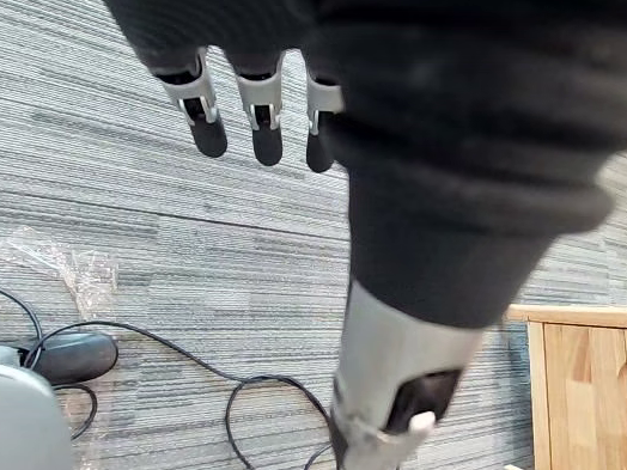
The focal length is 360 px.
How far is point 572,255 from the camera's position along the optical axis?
108.2 centimetres

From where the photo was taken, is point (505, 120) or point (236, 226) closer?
point (505, 120)

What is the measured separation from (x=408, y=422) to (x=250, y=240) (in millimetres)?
607

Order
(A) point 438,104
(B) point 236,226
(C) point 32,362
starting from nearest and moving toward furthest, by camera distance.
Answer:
(A) point 438,104 < (C) point 32,362 < (B) point 236,226

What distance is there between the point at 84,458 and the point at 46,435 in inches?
16.21

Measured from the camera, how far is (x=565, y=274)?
41.52 inches

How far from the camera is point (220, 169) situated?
645 mm

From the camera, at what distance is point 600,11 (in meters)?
0.041

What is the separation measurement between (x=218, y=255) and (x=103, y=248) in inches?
6.88

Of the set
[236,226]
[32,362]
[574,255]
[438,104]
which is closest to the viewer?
[438,104]

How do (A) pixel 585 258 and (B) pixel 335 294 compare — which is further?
(A) pixel 585 258

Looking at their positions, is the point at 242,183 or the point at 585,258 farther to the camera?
the point at 585,258

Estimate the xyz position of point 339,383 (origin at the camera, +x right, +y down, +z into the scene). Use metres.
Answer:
(0.005, 0.030, 0.073)

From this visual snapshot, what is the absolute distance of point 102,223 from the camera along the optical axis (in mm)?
559

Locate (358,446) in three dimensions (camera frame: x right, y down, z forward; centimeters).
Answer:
(0.9, 4.2, 7.3)

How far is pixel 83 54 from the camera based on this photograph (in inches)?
22.63

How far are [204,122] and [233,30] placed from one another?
9.5 centimetres

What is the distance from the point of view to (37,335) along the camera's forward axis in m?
0.486

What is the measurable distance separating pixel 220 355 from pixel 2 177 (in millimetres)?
420

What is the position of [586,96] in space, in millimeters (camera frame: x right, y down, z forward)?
(35, -18, 46)

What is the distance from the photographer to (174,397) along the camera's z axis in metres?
0.576

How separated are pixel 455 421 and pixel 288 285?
49.8 cm

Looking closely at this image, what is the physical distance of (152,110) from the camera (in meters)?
0.608
